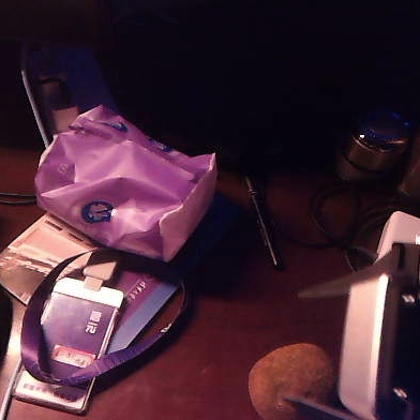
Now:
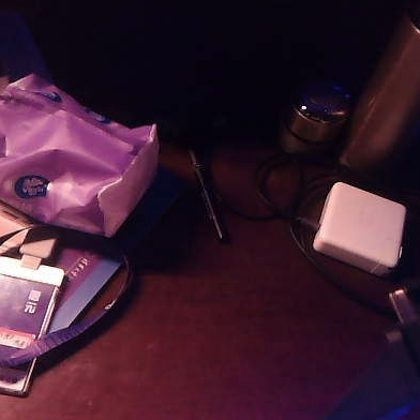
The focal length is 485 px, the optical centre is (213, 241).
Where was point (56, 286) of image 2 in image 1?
[115, 308]
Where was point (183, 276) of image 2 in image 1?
[238, 302]
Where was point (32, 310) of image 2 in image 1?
[93, 330]
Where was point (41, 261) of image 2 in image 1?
[102, 283]
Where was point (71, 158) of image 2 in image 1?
[135, 185]
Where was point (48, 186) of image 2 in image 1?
[113, 212]
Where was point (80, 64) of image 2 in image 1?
[143, 94]
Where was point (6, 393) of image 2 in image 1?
[66, 411]
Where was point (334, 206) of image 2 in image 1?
[393, 235]
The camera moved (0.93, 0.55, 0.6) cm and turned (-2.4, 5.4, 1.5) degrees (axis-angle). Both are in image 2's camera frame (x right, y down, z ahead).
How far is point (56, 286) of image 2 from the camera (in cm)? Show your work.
Match in image 1: (115, 308)
Lens distortion: small
With the camera's turn undone = (115, 308) rotated by (2.4, -5.4, -1.5) degrees = (69, 292)
Disparity in x = 69 − 56 = 13 px
Pixels from centre = 69 − 213 = -144 px
Depth = (focal length × move right − pixels from centre × move ahead) ÷ disparity = (485 × 0.93 − (-144) × 0.6) ÷ 13 = (451.05 − (-86.4)) ÷ 13 = 537.45 ÷ 13 = 41.3 cm
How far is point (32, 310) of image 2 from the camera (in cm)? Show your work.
Match in image 1: (93, 330)
Lens distortion: small
With the camera's turn undone = (93, 330) rotated by (2.4, -5.4, -1.5) degrees = (46, 315)
Disparity in x = 46 − 32 = 14 px
Pixels from centre = 46 − 213 = -167 px
Depth = (focal length × move right − pixels from centre × move ahead) ÷ disparity = (485 × 0.93 − (-167) × 0.6) ÷ 14 = (451.05 − (-100.2)) ÷ 14 = 551.25 ÷ 14 = 39.4 cm
